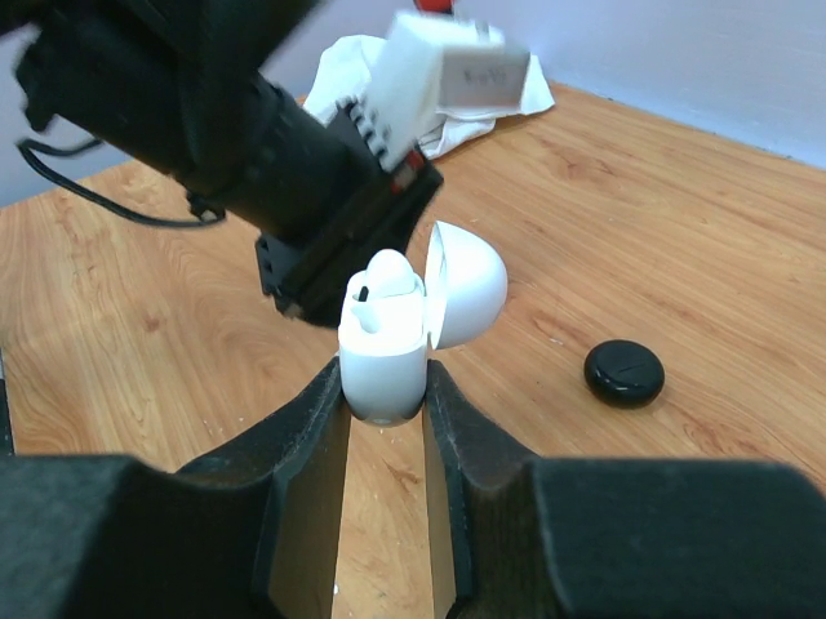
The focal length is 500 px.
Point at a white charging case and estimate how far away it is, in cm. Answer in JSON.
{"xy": [385, 329], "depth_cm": 11.2}
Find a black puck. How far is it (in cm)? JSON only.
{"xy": [624, 373], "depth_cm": 31.8}
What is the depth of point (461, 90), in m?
0.20
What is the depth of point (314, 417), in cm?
9.9
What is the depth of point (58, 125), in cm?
61.7
